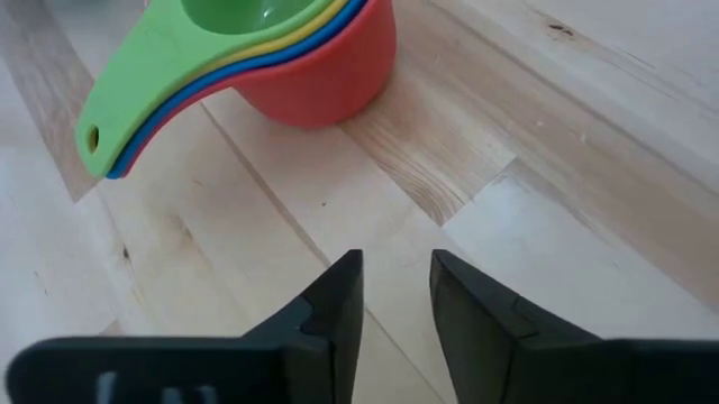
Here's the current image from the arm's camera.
How should I move — left/right, up/down — so the gripper aims at the green measuring cup at (188, 31)? -> 7.1 cm to the left and 6.8 cm up should do it.
Need depth of the green measuring cup at (188, 31) from the camera. -> Looks like 12.5 cm.
